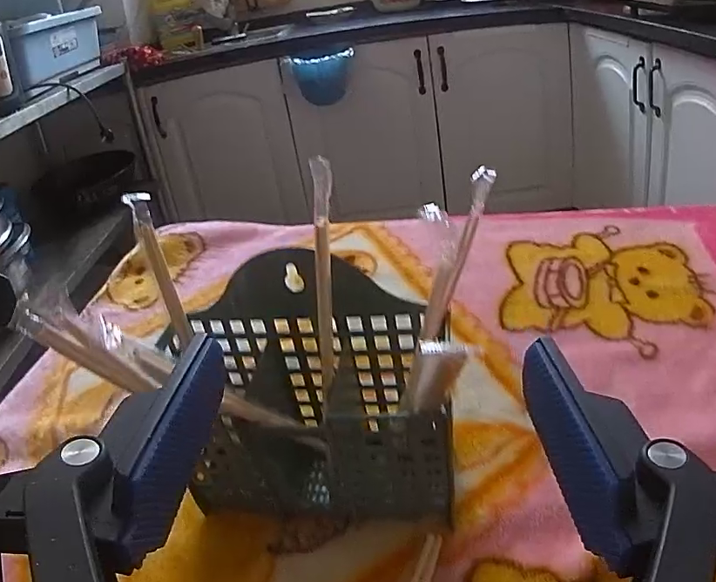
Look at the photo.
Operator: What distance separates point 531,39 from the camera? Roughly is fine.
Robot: 130 cm
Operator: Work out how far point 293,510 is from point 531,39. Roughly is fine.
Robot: 138 cm
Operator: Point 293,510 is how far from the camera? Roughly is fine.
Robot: 33 cm
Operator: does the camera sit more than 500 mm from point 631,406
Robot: no
